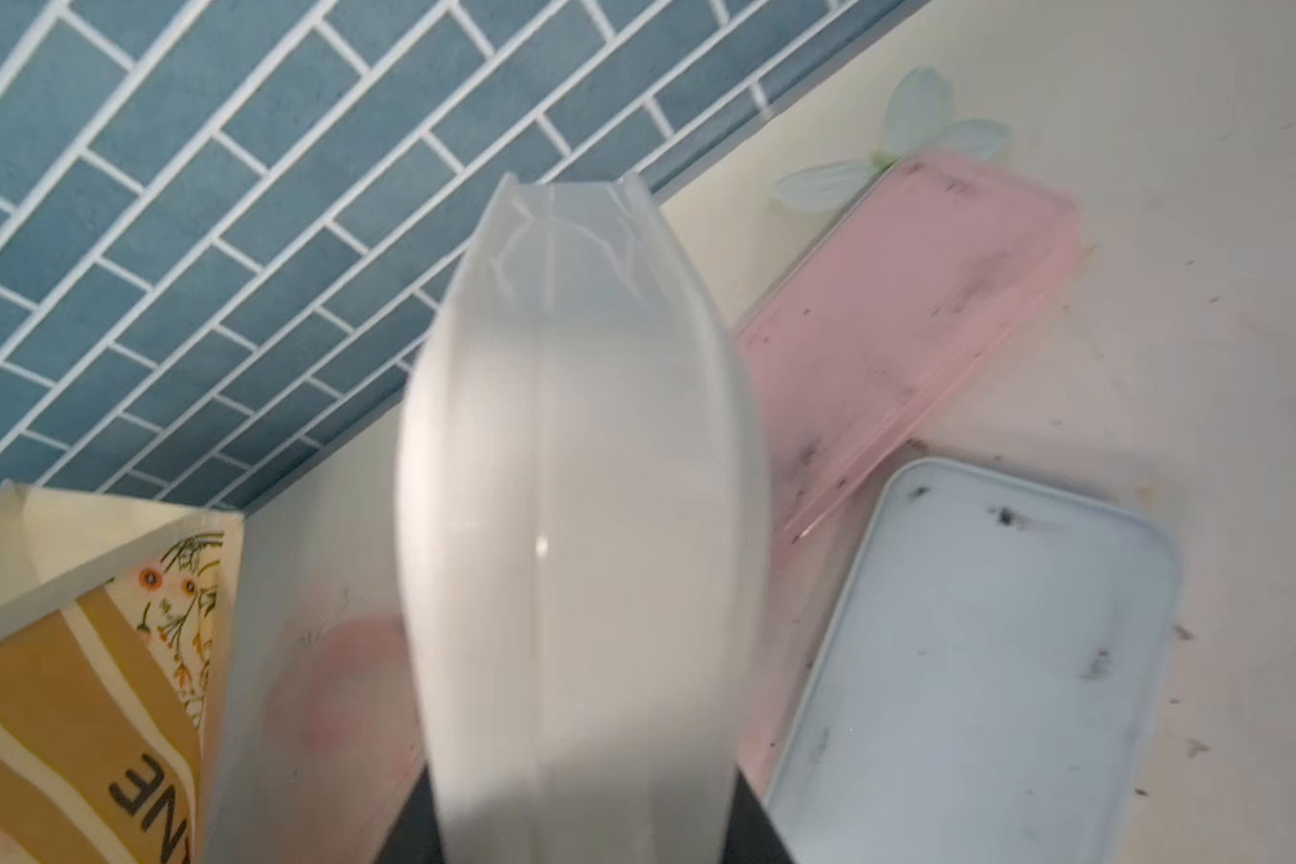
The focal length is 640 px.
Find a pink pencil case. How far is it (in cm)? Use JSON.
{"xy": [952, 252], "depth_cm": 27.9}
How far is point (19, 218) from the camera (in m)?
0.408
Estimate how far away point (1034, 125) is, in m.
0.317
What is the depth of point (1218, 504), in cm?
21.8
